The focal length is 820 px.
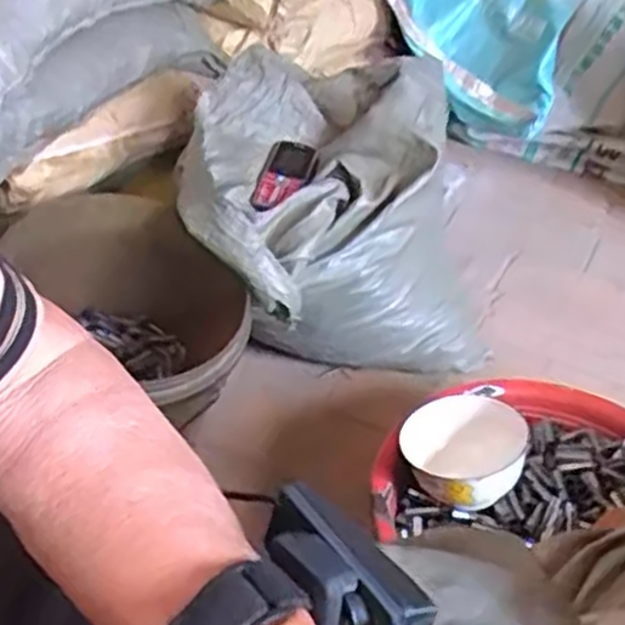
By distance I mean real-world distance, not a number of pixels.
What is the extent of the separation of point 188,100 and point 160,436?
957 millimetres

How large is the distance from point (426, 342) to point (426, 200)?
214 mm

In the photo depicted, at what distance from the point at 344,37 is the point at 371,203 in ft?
2.02

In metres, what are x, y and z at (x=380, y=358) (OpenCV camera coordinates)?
(0.091, 0.062, 1.096)

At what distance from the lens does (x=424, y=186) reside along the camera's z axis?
934 mm

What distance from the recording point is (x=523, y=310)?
1.24m

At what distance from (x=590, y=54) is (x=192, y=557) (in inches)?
52.22

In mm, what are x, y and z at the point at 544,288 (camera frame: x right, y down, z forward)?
(361, -38, 1276)

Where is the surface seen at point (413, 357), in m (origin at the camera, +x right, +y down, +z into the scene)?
(0.136, 0.061, 1.105)

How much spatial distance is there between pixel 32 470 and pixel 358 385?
80.6 centimetres

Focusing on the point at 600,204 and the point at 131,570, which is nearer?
the point at 131,570

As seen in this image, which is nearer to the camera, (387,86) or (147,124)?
(387,86)

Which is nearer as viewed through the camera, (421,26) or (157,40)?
(157,40)

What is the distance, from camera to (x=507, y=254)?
4.251 ft

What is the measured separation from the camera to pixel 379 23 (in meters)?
1.46

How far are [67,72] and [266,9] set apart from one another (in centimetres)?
39.3

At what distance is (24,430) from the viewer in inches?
12.88

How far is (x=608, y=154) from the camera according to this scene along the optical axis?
4.954 feet

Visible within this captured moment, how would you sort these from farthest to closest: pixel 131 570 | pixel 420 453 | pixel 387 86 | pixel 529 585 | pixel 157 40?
pixel 157 40
pixel 387 86
pixel 420 453
pixel 529 585
pixel 131 570

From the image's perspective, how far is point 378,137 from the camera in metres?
0.96

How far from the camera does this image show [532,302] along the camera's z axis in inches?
49.25

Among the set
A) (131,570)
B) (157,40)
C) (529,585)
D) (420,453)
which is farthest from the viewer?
(157,40)

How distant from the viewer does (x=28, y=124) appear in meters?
0.91
